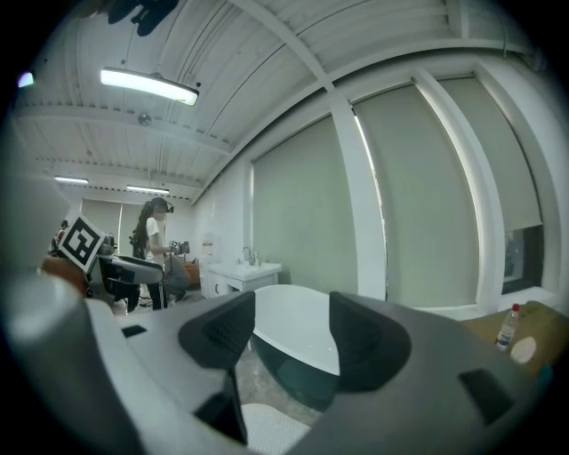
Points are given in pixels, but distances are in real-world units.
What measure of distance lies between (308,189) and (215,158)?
2409 millimetres

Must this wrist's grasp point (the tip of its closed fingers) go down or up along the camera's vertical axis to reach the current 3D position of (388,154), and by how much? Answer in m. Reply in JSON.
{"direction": "up", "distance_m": 0.703}

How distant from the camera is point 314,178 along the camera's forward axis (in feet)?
4.638

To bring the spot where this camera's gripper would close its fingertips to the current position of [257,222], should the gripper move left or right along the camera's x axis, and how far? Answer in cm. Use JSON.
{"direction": "left", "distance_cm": 47.4}

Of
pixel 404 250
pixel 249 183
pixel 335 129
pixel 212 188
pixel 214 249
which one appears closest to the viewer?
pixel 404 250

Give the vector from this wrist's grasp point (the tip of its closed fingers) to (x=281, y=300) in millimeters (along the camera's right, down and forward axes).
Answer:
(-56, 600, 992)

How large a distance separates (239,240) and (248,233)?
7.32 inches

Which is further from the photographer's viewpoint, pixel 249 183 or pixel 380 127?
pixel 249 183

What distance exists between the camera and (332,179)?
1.271 metres

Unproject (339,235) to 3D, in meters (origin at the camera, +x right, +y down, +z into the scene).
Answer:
(0.473, 0.073, 1.204)

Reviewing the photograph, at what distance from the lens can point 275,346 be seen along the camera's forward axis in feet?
1.644

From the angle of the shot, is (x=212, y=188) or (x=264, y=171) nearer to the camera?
(x=264, y=171)

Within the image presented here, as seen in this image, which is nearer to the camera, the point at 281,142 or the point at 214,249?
the point at 281,142

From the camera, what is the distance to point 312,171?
1433mm

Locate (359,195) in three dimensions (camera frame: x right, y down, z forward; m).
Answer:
(0.572, -0.259, 0.991)

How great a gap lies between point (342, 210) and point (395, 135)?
2.876 feet

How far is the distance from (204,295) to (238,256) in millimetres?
1401

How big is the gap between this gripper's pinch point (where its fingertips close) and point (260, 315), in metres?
0.991

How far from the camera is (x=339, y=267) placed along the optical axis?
1178mm

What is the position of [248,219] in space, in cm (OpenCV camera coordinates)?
(-64.5, -11.7, 211.0)

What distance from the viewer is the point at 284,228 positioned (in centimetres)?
165.7

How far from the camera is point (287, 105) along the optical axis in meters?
1.323

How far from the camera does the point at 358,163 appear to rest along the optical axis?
1001mm

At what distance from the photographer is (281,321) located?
3.104ft

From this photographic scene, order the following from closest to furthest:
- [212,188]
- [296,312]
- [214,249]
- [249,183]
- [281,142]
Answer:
[296,312] → [281,142] → [249,183] → [214,249] → [212,188]

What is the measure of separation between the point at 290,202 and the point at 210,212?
2566 mm

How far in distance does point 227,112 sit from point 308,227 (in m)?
1.988
